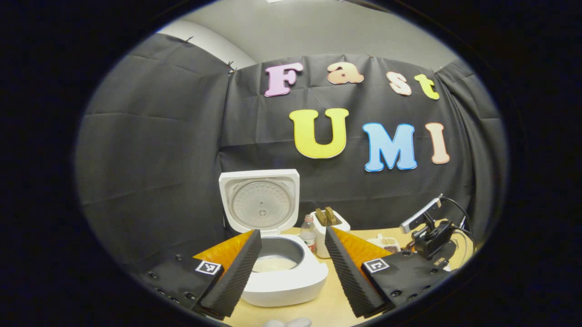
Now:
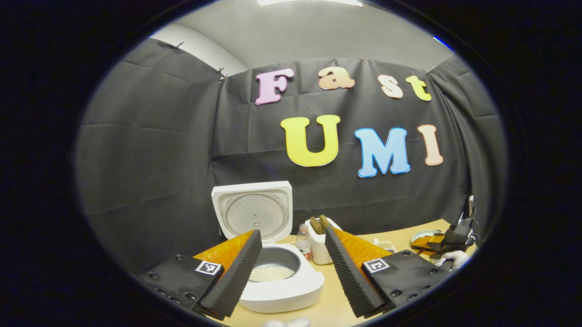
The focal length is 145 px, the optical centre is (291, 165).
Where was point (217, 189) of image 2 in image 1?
[225, 175]
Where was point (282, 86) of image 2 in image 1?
[291, 79]
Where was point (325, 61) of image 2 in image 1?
[334, 57]
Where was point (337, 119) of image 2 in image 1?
[346, 112]
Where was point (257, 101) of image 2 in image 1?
[266, 94]
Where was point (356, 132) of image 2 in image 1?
[364, 127]
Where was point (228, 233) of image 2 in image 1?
[233, 221]
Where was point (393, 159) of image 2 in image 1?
[400, 155]
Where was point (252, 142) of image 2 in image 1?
[260, 133]
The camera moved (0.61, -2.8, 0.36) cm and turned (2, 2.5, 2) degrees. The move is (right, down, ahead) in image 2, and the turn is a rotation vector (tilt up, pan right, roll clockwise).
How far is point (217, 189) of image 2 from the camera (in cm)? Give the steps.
Same point in image 1: (225, 175)
Lens distortion: too large to triangulate
Depth by eye ≈ 40.5 cm
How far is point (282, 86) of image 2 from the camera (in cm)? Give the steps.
Same point in image 1: (291, 79)
Lens distortion: too large to triangulate
Depth by eye ≈ 92.0 cm
